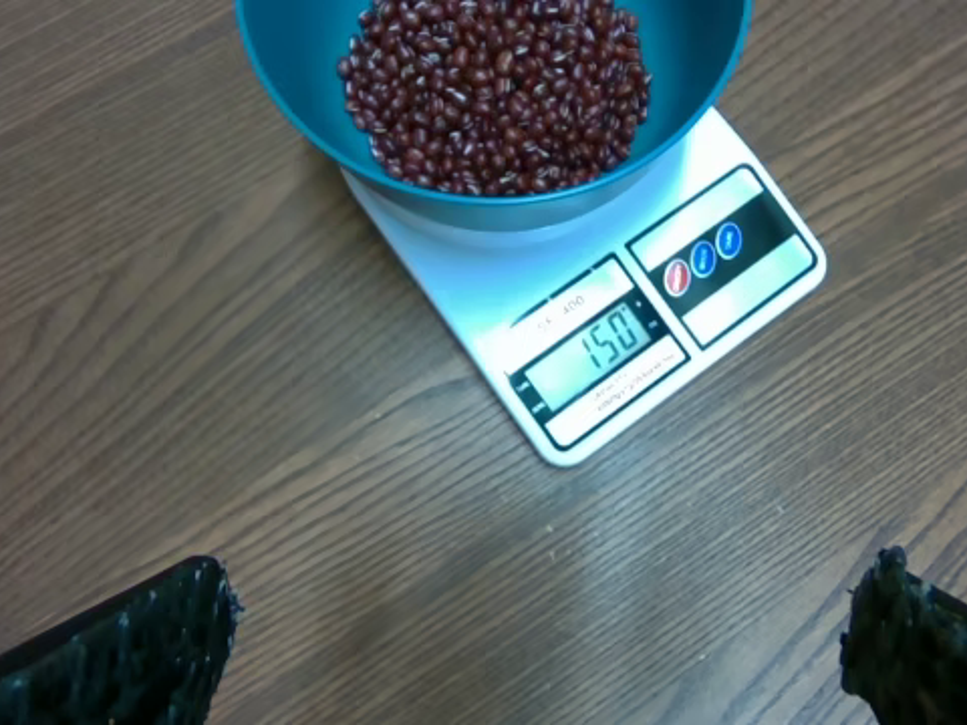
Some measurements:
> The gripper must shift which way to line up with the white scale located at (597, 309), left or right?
right
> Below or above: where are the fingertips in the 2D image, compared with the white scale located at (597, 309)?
below
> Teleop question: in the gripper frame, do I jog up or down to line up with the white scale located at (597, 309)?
down
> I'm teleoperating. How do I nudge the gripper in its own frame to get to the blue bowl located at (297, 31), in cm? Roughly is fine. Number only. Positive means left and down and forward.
(9, -8, 19)
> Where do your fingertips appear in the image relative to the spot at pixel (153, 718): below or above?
above
